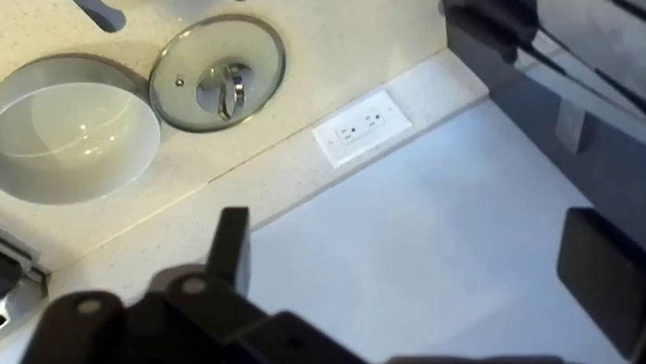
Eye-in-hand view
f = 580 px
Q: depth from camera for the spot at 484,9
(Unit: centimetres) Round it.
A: 65cm
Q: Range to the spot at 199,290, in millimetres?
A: 114mm
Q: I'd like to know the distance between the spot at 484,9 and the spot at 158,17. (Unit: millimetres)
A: 356mm
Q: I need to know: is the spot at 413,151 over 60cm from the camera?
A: yes
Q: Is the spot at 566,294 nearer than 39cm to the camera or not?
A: no
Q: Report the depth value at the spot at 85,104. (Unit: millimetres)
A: 611mm
